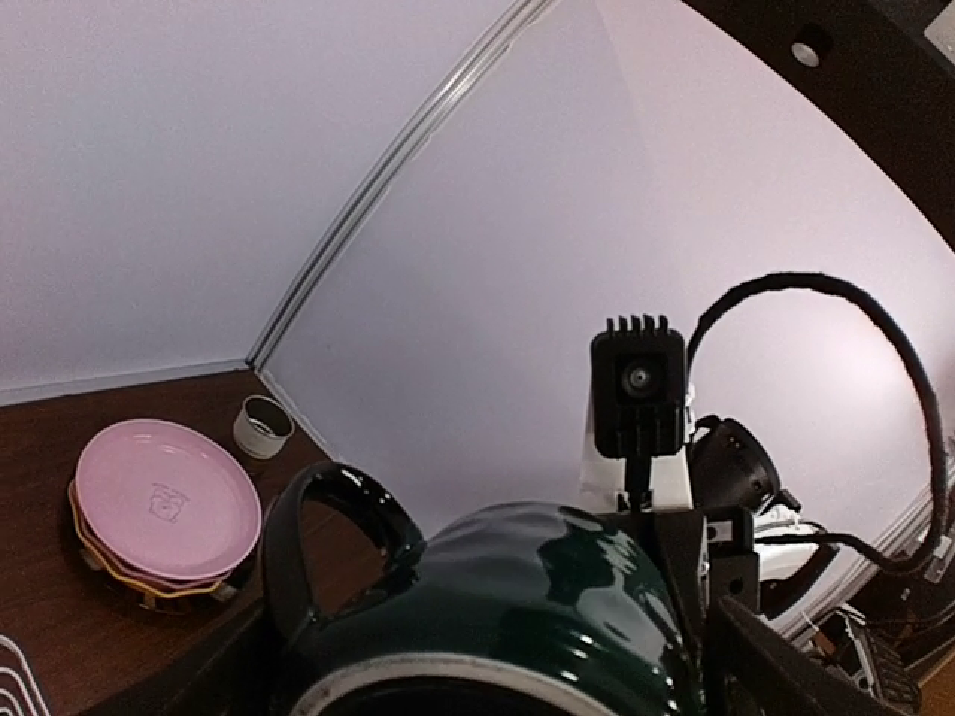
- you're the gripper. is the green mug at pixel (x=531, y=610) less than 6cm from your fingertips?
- Yes.
